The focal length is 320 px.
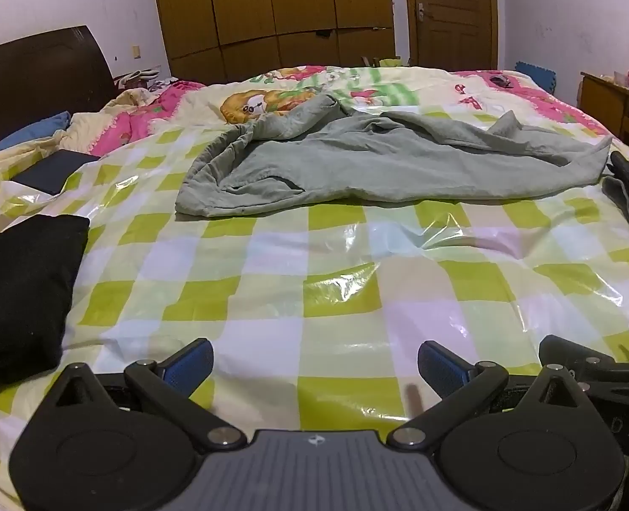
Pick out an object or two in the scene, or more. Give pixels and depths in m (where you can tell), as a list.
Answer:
- folded black garment [22, 288]
- wooden headboard [39, 77]
- checked plastic sheet [313, 271]: 0.256 m

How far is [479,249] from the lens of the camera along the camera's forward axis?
256 mm

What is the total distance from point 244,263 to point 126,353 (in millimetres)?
127

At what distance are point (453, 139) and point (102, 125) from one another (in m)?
0.932

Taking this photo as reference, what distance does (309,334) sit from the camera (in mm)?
208

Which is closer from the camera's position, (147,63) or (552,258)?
(552,258)

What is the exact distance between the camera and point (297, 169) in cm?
38.1

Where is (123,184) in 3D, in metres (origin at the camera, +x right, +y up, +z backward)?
(-0.317, 0.122, -0.446)

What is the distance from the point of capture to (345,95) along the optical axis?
779 mm

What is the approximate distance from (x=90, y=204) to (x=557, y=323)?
23.49 inches

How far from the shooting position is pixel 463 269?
233 millimetres

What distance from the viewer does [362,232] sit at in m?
0.286

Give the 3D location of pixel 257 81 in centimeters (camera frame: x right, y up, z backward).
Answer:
(-20.1, 61.5, -97.9)

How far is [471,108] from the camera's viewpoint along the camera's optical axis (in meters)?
0.583

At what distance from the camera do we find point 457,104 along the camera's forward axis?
61.6 cm

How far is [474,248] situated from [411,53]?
2852 millimetres

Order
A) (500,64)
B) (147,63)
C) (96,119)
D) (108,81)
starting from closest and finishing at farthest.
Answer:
(96,119)
(108,81)
(147,63)
(500,64)

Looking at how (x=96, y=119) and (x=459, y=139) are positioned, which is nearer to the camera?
(x=459, y=139)
